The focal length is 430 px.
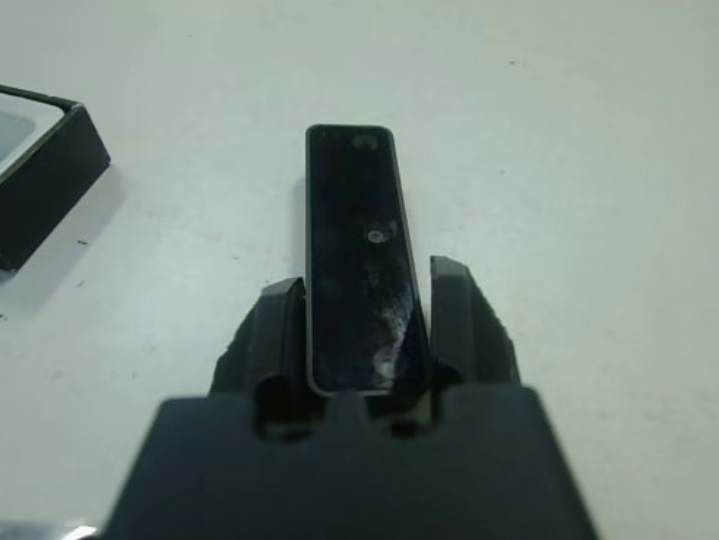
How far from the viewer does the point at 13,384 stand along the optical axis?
0.101 metres

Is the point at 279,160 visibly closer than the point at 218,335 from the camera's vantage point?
No

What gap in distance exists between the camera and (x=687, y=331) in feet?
0.413

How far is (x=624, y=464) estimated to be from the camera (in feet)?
0.336

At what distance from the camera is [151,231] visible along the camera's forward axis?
0.131 meters

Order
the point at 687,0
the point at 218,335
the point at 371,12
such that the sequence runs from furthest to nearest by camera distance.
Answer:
1. the point at 687,0
2. the point at 371,12
3. the point at 218,335

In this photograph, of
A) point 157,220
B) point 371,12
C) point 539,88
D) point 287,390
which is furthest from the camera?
point 371,12

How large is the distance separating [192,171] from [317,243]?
0.065 m

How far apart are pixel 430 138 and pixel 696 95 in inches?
5.23

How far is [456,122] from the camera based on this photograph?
0.174 m

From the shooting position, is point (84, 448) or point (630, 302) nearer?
point (84, 448)

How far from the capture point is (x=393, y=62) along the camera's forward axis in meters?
0.195

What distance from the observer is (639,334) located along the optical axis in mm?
124

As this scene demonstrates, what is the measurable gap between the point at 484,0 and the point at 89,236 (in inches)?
8.75

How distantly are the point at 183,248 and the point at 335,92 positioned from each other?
0.304 ft

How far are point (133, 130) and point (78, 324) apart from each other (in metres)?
0.079

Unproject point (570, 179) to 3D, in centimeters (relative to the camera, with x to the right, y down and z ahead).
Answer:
(7.7, -3.3, 16.0)

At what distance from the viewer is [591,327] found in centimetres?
12.4

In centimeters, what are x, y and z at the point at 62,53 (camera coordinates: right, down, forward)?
(-12.2, -8.9, 18.1)

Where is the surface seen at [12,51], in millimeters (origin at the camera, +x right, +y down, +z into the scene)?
(-142, -89, 180)

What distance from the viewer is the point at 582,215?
0.150 m

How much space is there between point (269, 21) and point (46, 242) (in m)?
0.143

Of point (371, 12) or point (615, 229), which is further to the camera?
point (371, 12)
